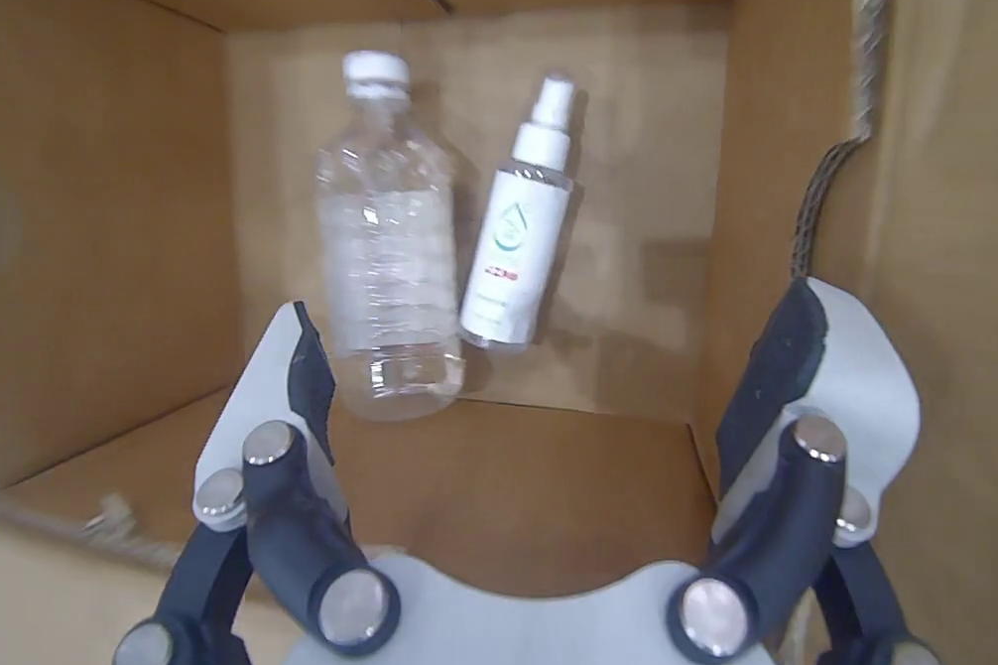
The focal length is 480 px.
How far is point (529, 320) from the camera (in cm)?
23.5
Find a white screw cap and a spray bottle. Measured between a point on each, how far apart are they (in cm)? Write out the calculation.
White screw cap: at (376, 68), depth ≈ 21.6 cm
Spray bottle: at (518, 227), depth ≈ 21.5 cm
Offset in the image plane ≈ 9.8 cm
Depth offset = 21.6 - 21.5 = 0.1 cm
Straight-line distance = √(offset in the image plane² + depth offset²) = √(9.8² + 0.1²) = 9.8 cm
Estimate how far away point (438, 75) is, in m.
0.266
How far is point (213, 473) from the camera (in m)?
0.082
